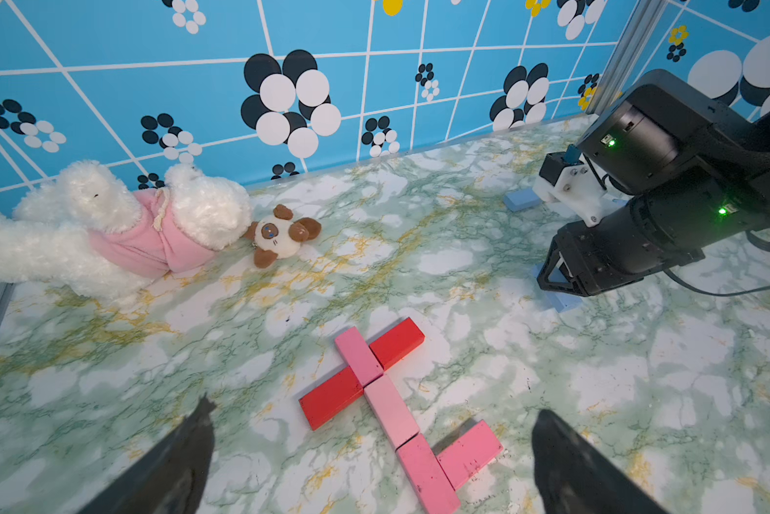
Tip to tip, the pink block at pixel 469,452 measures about 0.059 metres.
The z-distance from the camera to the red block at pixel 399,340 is 0.383 metres.
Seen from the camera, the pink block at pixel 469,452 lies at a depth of 0.311 metres.
